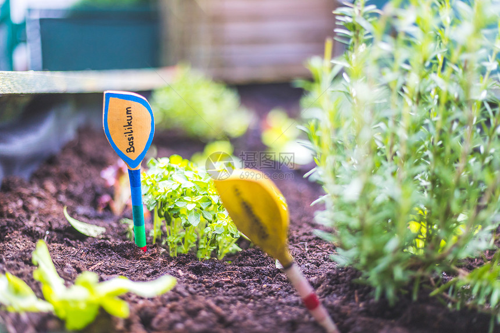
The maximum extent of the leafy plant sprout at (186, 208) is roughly 0.15 m.
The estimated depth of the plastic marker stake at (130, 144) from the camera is 0.55 m.
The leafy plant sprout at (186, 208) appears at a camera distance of 0.54 m.
